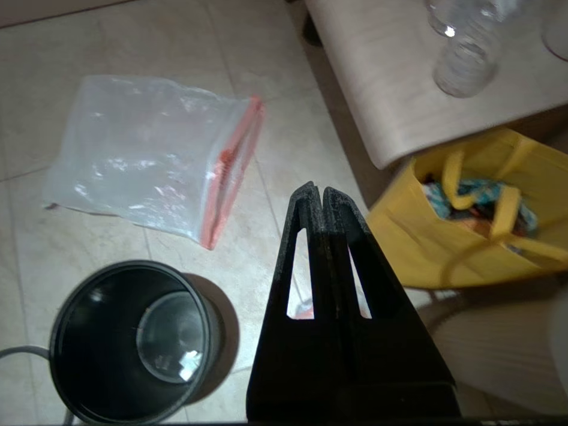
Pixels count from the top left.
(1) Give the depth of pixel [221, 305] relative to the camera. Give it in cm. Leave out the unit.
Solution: 87.2
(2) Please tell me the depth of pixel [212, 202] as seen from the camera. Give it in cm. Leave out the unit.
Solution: 87.3
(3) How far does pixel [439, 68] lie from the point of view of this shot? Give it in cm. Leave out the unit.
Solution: 57.5
